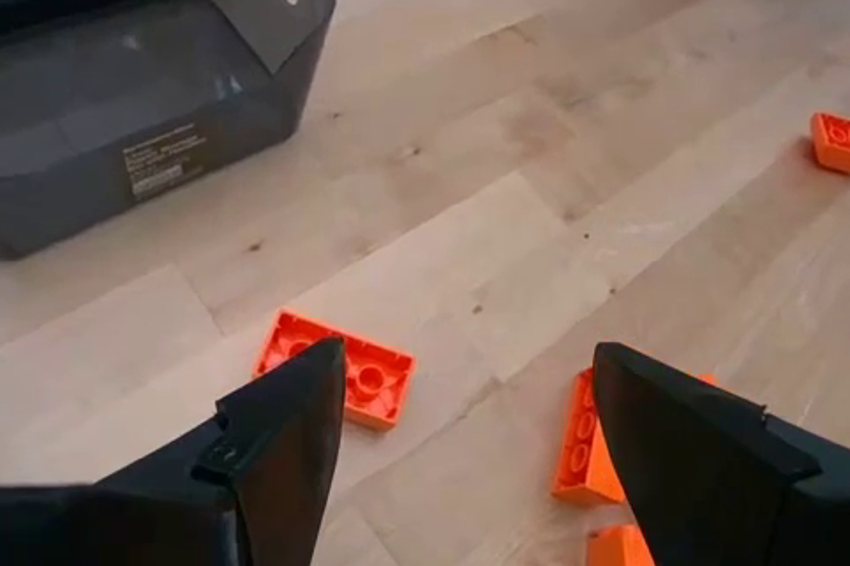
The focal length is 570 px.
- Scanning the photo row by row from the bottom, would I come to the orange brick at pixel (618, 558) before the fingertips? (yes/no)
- Yes
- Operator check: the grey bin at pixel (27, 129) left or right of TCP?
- Left
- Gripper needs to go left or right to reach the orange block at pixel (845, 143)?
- Right
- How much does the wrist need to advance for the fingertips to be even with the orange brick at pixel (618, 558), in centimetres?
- 8.8 cm
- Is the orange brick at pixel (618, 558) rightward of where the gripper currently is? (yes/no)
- Yes
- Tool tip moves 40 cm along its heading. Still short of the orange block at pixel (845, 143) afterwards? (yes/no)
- No
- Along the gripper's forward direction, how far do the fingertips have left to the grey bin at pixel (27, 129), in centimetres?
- 19.8 cm
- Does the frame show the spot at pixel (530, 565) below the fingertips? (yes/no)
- Yes
